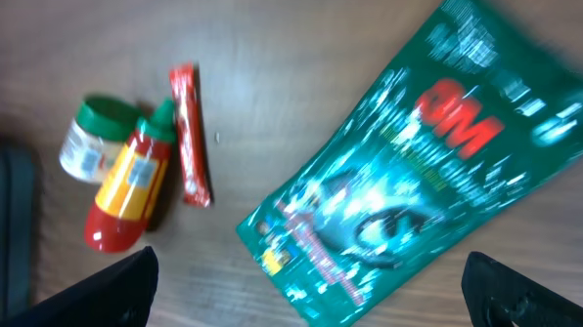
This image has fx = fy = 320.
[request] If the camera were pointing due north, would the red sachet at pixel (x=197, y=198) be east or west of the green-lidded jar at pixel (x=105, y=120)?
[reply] East.
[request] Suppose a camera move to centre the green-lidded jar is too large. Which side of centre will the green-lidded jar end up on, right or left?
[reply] Right.
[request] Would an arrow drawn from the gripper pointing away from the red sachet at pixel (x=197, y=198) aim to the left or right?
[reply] Right.
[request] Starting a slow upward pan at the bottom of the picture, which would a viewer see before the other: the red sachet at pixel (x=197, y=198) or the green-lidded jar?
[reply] The red sachet.
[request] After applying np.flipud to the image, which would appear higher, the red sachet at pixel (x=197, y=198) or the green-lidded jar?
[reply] The red sachet.
